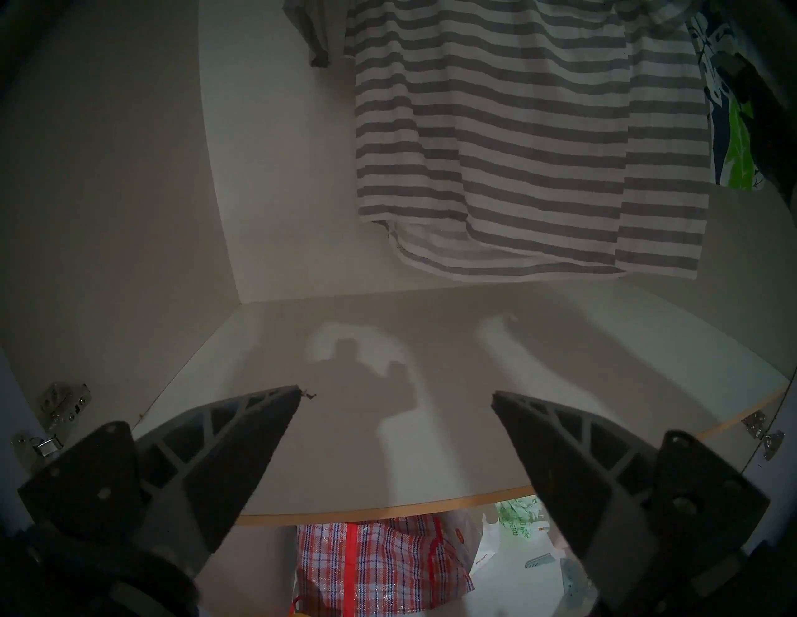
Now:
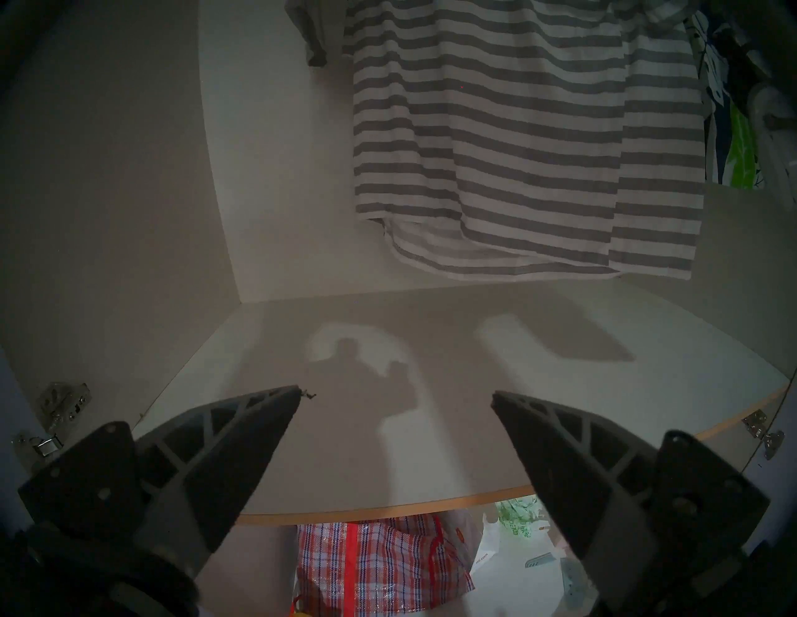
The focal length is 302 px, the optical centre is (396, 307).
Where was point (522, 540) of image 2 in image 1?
[522, 540]
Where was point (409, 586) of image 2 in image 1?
[408, 587]
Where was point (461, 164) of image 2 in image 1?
[466, 165]
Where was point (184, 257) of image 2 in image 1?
[184, 258]
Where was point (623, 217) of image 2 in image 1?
[629, 217]
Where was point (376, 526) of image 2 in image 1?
[376, 527]
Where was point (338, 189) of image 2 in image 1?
[338, 190]
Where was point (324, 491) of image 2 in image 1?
[324, 492]
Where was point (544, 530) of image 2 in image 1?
[544, 531]
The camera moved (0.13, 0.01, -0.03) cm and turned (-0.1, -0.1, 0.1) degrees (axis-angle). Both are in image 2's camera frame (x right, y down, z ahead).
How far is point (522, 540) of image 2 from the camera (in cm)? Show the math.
Same point in image 1: (522, 540)
Lens distortion: too large to triangulate
Depth by eye ~ 84.1 cm
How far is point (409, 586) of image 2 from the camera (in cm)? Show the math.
Same point in image 1: (408, 587)
Lens distortion: too large to triangulate
Depth by eye ~ 63.3 cm
